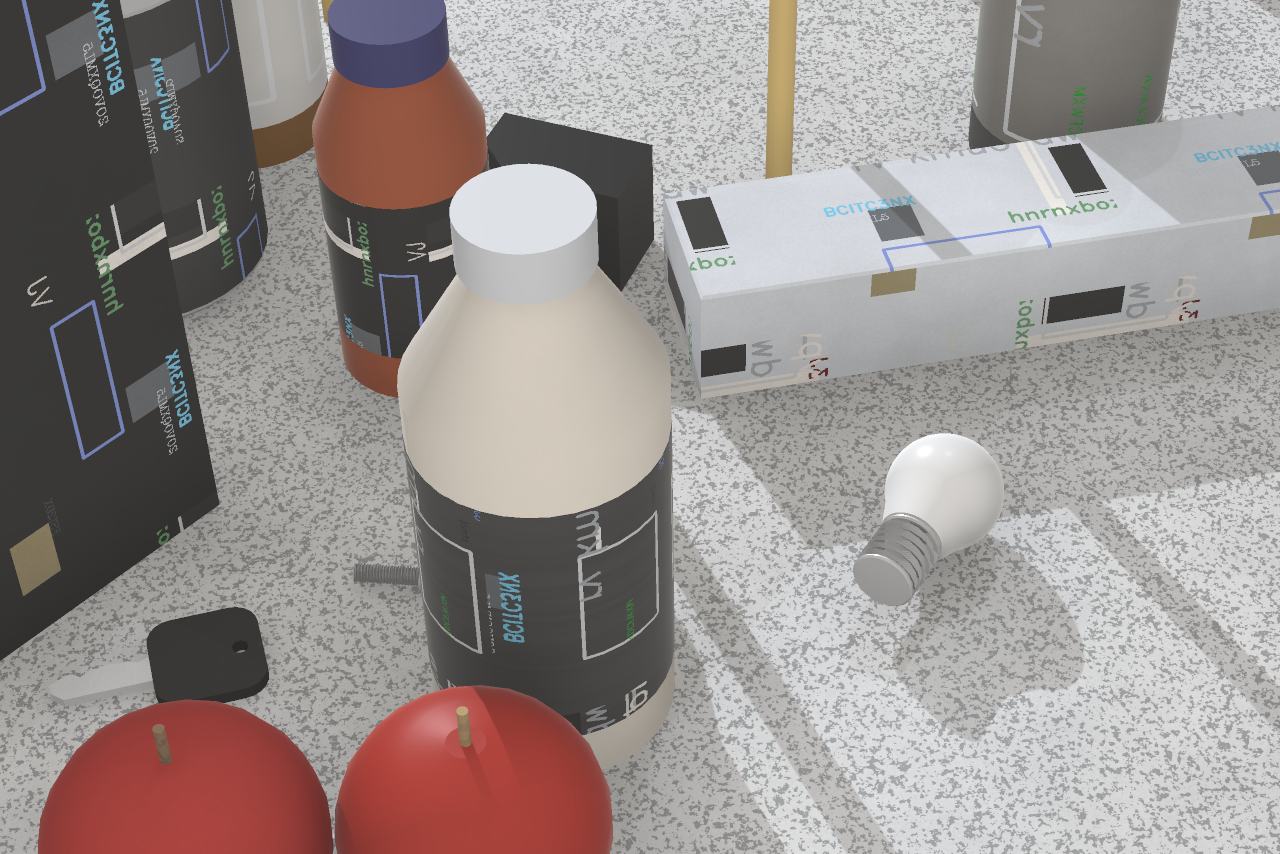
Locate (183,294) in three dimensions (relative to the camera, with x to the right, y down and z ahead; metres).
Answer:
(-0.130, -0.038, 0.674)

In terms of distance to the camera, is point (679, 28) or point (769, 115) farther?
point (679, 28)

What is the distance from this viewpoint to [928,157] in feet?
2.205

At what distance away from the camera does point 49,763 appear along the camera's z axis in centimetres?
56.4

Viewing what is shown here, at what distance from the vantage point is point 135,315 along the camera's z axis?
0.569 metres

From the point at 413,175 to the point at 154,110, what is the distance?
3.13 inches

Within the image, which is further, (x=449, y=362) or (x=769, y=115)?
(x=769, y=115)

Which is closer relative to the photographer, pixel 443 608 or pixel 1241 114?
pixel 443 608

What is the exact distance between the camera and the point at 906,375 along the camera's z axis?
660mm

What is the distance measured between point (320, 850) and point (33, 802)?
0.093 meters

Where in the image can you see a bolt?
[386,574]

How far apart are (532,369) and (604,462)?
0.026m

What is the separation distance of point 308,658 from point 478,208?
0.157 metres

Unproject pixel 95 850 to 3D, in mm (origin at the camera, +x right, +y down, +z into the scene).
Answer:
(-112, 87, 483)

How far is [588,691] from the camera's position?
53.9 centimetres

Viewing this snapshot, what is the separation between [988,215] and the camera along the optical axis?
65.2cm

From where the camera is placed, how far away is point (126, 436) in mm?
586

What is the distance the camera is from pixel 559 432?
0.487 meters
